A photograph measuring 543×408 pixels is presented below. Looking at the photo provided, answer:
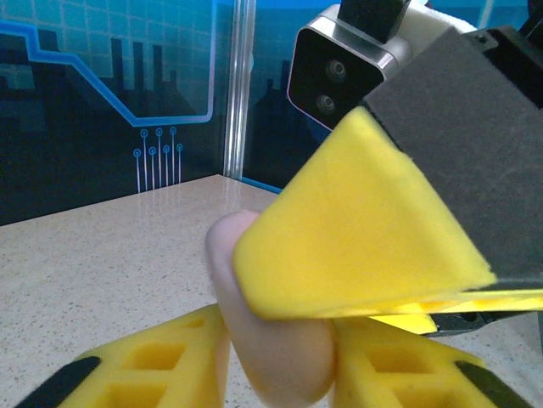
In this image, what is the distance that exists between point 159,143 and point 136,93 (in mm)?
115

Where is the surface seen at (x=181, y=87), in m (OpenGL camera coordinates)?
(-0.198, 0.253, -0.723)

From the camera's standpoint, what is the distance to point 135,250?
0.490 metres

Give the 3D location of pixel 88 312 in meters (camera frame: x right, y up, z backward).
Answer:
(-0.201, -0.119, -0.360)

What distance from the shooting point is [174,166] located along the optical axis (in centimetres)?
76.6

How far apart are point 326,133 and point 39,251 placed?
1.910 feet

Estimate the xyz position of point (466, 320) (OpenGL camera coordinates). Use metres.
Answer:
(0.067, -0.040, -0.112)

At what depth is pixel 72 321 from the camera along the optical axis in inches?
13.55

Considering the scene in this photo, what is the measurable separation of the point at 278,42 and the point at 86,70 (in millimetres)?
419

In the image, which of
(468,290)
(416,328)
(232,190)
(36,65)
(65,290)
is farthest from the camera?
(232,190)

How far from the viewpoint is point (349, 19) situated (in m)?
0.121

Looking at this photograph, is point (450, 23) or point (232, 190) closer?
point (450, 23)

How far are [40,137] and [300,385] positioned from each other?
0.614 m

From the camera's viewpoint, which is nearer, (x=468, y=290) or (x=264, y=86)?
(x=468, y=290)

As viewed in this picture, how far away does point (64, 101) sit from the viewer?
542 millimetres

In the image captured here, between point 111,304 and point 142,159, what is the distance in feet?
1.277

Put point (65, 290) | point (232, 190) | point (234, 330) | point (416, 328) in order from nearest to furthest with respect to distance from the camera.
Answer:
point (234, 330) < point (416, 328) < point (65, 290) < point (232, 190)

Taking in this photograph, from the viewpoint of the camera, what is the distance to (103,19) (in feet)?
1.826

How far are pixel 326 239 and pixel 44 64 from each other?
24.30 inches

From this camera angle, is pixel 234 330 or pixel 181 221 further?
pixel 181 221

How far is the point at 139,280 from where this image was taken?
423mm

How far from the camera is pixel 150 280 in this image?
42.5 centimetres

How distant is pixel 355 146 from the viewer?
5.3cm
